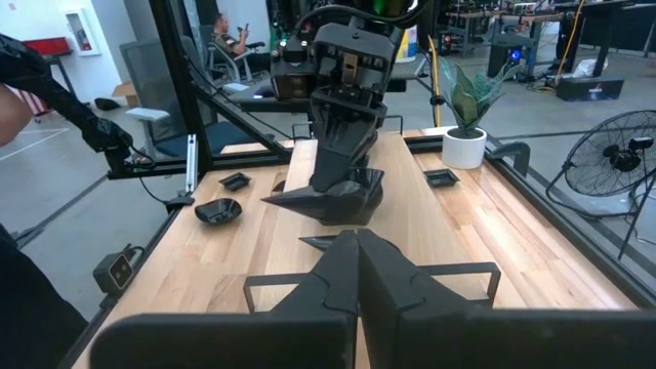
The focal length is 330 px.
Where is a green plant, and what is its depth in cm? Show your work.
Position in the image: (473, 95)
Edges: (471, 137), (478, 74)
Size in the image = √((478 - 471)² + (137 - 74)²) = 63 px
Actual size ≈ 14.0 cm
Distance = focal length · actual size / size in the image = 330 · 14.0 / 63 = 73.3 cm
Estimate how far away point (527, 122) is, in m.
3.209
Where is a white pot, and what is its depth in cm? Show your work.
Position in the image: (463, 152)
Edges: (443, 148), (484, 148)
Size in the image = 484 - 443 = 41 px
Actual size ≈ 9.0 cm
Distance = focal length · actual size / size in the image = 330 · 9.0 / 41 = 72.4 cm
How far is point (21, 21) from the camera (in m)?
4.276
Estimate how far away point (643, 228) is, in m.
1.788
